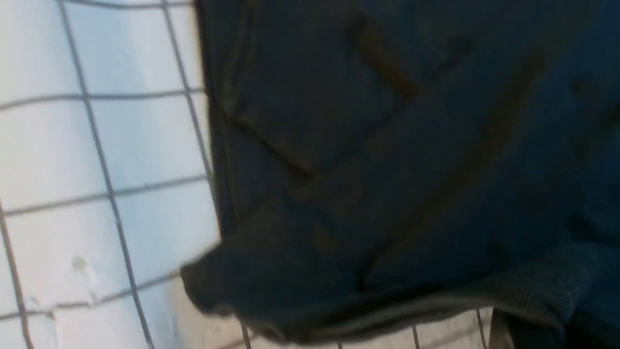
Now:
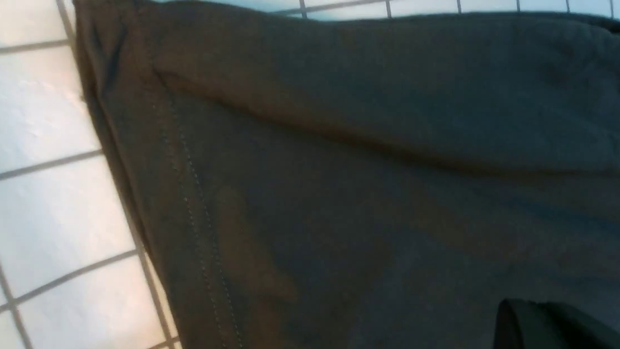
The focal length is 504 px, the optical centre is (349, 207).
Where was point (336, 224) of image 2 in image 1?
out of view
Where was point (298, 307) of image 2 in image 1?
out of view
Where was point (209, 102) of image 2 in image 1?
out of view
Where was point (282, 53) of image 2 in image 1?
out of view
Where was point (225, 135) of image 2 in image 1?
out of view
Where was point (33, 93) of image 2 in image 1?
out of view
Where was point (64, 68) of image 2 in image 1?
out of view
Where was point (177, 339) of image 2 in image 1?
out of view
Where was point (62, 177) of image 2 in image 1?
out of view
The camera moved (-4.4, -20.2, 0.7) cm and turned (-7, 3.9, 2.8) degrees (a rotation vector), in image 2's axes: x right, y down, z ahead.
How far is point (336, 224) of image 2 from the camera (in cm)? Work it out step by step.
Same point in image 1: out of view, so can't triangulate
Estimated depth: about 22.9 cm
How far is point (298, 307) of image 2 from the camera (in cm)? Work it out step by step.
Same point in image 1: out of view, so can't triangulate
Estimated depth: about 22.2 cm
